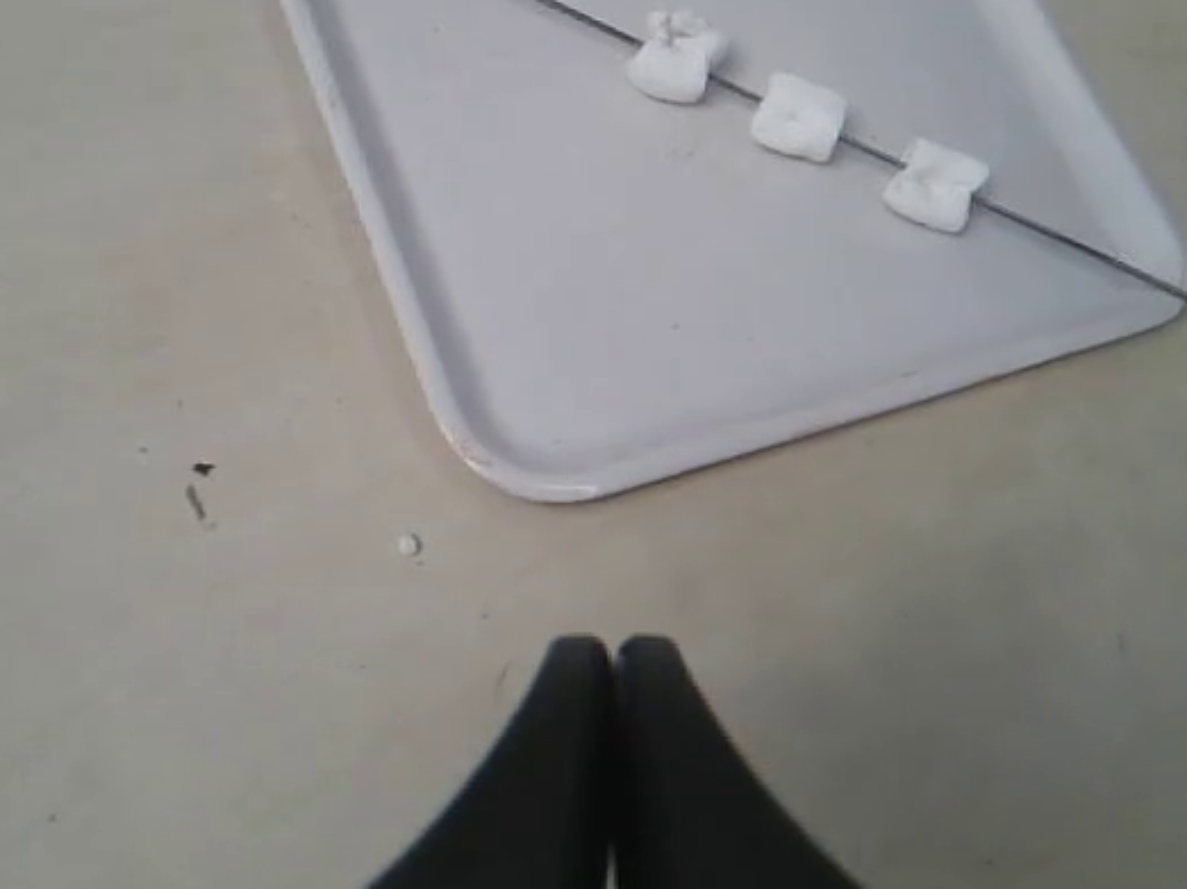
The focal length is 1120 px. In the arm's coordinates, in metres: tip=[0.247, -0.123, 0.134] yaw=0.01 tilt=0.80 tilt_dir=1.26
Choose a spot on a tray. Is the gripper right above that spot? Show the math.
Tray: pixel (635, 296)
Where the gripper would land: (408, 801)
Gap right in the image ≈ 0.053 m
Gap up in the image ≈ 0.136 m
Image right, in the arm's axes = (cos(yaw), sin(yaw)) = (cos(0.01), sin(0.01)) = (1.000, 0.010)
Image up, in the arm's axes = (-sin(yaw), cos(yaw)) = (-0.010, 1.000)
Move = gap right × image right + gap up × image up = 0.053 × (1.000, 0.010) + 0.136 × (-0.010, 1.000) = (0.052, 0.137) m
Goal = tip + move = (0.247, -0.123) + (0.052, 0.137) = (0.299, 0.014) m
Distance to move = √(0.052² + 0.137²) = 0.147 m
Lined up (within 0.02 m)? 0.147 ≥ 0.02, so no
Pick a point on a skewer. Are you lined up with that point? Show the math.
Skewer: pixel (883, 155)
Where the gripper would land: (408, 801)
Gap right in the image ≈ 0.138 m
Gap up in the image ≈ 0.201 m
Image right, in the arm's axes = (cos(yaw), sin(yaw)) = (cos(0.01), sin(0.01)) = (1.000, 0.010)
Image up, in the arm's axes = (-sin(yaw), cos(yaw)) = (-0.010, 1.000)
Move = gap right × image right + gap up × image up = 0.138 × (1.000, 0.010) + 0.201 × (-0.010, 1.000) = (0.136, 0.202) m
Goal = tip + move = (0.247, -0.123) + (0.136, 0.202) = (0.383, 0.079) m
Distance to move = √(0.136² + 0.202²) = 0.244 m
Lined up (within 0.02 m)? 0.244 ≥ 0.02, so no
